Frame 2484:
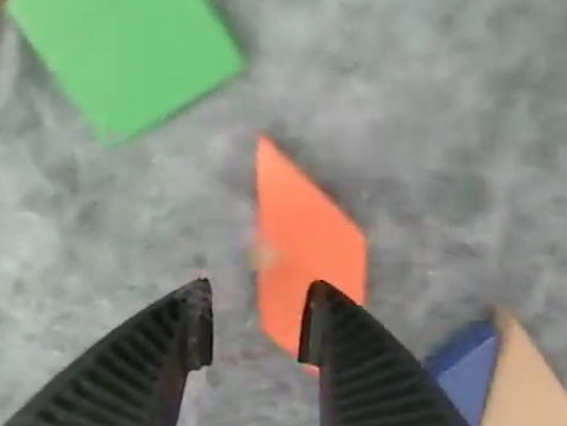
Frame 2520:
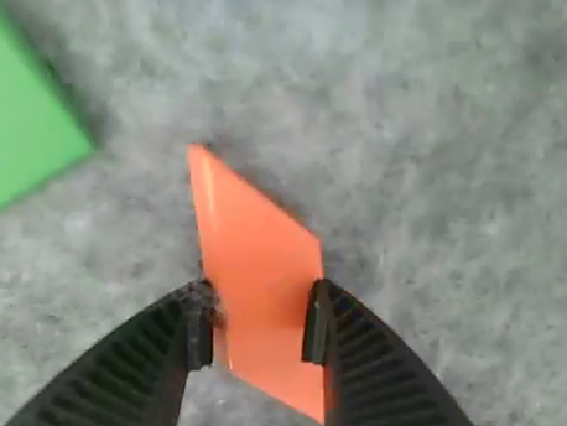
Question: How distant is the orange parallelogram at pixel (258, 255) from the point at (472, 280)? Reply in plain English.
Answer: approx 5.4 centimetres

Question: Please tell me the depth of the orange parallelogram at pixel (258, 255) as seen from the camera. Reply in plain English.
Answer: The depth is 12.1 centimetres.

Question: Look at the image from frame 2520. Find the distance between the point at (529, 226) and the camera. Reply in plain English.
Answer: That's 13.4 centimetres.

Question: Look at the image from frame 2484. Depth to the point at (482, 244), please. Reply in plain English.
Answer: It's roughly 15.1 centimetres from the lens.

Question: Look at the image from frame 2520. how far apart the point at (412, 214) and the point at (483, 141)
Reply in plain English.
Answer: 2.2 centimetres

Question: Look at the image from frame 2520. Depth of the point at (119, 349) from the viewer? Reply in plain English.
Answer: Roughly 10.0 centimetres from the viewpoint.

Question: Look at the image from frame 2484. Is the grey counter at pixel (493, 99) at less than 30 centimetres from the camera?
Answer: Yep.

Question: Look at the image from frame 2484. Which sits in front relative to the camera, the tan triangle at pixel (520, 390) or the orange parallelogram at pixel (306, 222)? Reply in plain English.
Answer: The orange parallelogram, by the look of it.

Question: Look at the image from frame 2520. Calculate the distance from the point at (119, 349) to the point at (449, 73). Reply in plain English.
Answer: Roughly 8.7 centimetres.

